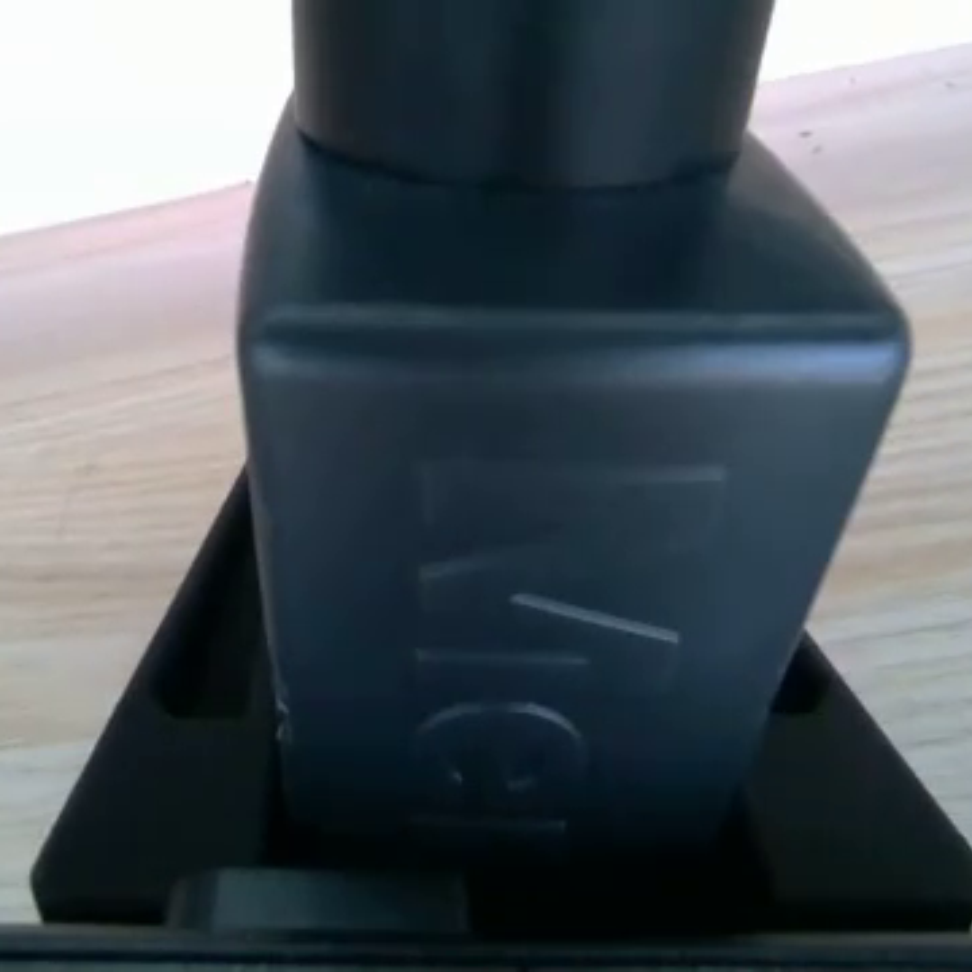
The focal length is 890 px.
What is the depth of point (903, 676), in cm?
14.0
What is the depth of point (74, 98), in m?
0.366
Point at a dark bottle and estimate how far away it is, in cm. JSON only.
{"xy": [573, 325], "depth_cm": 4.8}
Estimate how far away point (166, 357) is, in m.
0.269
